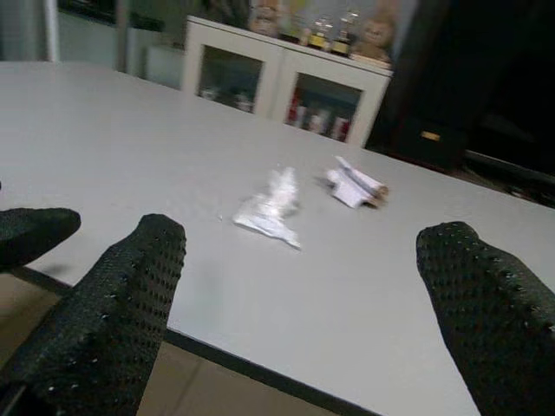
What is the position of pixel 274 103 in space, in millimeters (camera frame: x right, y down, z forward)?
(-13, -349, 1228)

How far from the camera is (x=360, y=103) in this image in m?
1.157

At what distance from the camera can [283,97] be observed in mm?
1211

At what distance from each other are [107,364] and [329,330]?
24.1 cm

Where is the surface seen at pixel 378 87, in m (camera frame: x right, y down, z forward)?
(0.324, -0.375, 1.131)

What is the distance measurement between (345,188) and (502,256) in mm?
453

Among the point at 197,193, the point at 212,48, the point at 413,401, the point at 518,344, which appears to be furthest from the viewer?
the point at 212,48

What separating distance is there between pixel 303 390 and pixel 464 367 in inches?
6.88

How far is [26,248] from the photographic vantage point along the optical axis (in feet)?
0.663

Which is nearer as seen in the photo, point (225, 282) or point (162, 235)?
point (162, 235)

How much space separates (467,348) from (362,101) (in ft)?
3.796

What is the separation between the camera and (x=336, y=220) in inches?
17.92

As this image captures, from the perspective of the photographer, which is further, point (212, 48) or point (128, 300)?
point (212, 48)

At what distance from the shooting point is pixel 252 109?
126.4cm

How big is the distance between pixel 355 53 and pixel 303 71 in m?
0.325

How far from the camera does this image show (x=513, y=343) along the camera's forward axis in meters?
0.065

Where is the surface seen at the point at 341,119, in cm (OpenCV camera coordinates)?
(21.8, -29.1, 121.4)

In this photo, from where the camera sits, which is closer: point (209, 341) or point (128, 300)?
point (128, 300)

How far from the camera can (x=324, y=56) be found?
3.731 feet

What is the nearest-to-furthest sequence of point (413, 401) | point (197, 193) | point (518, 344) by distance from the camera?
point (518, 344), point (413, 401), point (197, 193)

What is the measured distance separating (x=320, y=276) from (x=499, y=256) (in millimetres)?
268

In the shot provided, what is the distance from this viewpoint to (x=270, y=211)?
398mm

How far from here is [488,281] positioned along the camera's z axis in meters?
0.073
